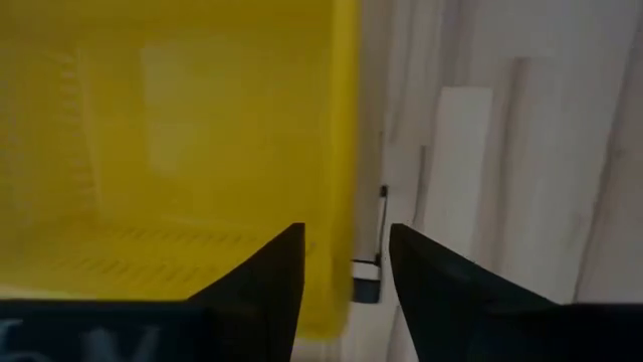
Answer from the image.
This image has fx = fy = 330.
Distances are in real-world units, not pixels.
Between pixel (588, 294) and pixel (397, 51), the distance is twenty-eight centimetres.
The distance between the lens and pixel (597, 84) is twenty-five centimetres.
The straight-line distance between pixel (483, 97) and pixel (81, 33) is thirty-one centimetres.
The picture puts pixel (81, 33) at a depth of twenty-two centimetres.
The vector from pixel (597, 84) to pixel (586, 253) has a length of fourteen centimetres.
